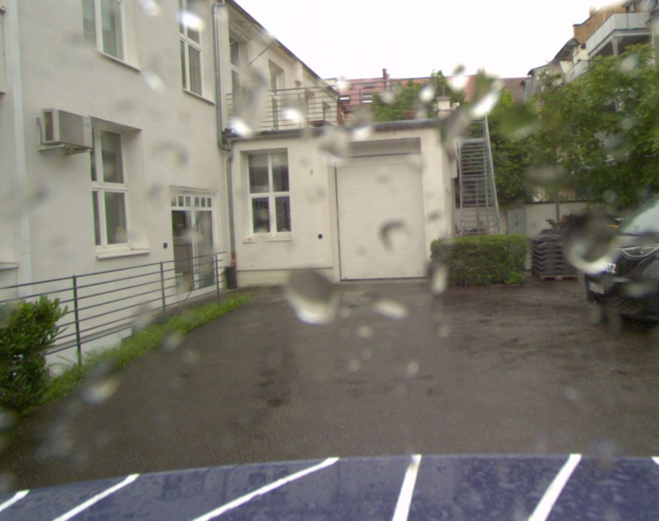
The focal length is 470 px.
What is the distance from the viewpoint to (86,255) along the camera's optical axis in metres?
8.80

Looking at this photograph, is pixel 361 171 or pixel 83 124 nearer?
pixel 83 124

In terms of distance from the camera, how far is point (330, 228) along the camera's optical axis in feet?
40.5

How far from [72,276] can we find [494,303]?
7298mm

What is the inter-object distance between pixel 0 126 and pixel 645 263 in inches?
344

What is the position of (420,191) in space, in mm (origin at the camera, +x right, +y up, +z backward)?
(2423, 1757, -11694)

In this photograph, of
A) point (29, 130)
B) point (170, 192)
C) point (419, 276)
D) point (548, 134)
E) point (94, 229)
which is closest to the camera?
point (29, 130)

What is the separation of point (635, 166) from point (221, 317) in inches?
644

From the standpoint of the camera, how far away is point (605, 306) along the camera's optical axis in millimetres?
5408

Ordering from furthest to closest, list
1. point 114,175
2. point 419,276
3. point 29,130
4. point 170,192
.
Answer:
point 419,276
point 170,192
point 114,175
point 29,130

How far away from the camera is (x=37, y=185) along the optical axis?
7951 mm

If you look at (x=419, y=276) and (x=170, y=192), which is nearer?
(x=170, y=192)

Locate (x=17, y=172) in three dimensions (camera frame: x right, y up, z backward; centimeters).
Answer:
(-423, 128, -750)

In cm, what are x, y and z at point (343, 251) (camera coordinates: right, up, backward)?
(53, 26, -1307)

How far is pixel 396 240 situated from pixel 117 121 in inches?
268

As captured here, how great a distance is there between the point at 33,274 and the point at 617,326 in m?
8.19

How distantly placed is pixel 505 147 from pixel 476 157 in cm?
403

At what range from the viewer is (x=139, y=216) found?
33.4ft

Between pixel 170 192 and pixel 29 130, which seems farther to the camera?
pixel 170 192

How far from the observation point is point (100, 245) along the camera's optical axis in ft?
31.7

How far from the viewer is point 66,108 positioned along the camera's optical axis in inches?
331

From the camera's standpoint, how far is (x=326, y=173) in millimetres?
12259

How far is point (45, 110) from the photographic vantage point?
26.4 feet
